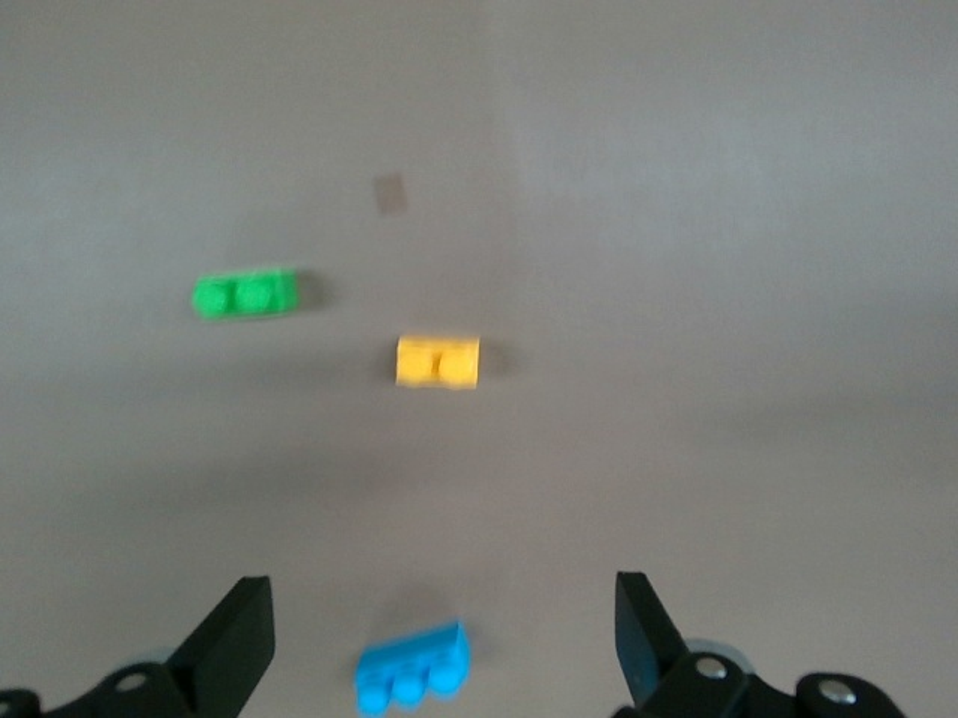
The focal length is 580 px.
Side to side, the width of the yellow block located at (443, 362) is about 3.8 cm.
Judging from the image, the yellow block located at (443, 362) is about 6.3 cm long.
